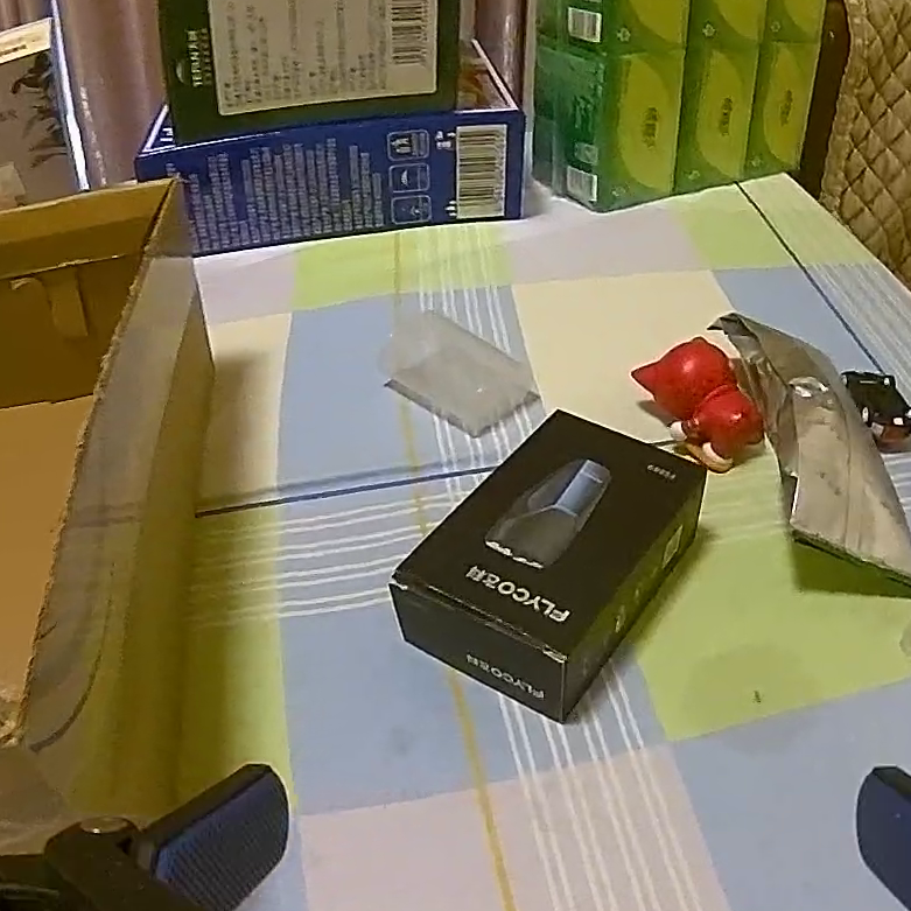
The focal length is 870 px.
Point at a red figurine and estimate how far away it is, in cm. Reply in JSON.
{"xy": [691, 384], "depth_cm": 44.9}
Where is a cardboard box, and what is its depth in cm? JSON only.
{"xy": [328, 179], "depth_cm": 56.4}
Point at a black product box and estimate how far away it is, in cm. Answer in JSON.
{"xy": [528, 584], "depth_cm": 33.3}
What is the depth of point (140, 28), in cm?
120.1
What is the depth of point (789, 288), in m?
0.590
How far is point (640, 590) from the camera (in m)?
0.361
